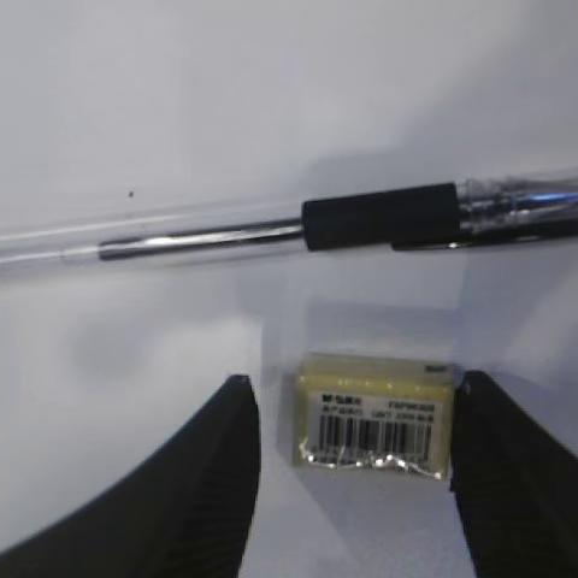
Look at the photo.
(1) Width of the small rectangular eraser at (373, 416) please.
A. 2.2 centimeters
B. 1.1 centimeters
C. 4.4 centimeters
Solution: A. 2.2 centimeters
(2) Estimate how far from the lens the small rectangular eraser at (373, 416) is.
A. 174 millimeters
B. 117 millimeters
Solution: B. 117 millimeters
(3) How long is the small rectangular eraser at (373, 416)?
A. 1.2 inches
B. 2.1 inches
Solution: A. 1.2 inches
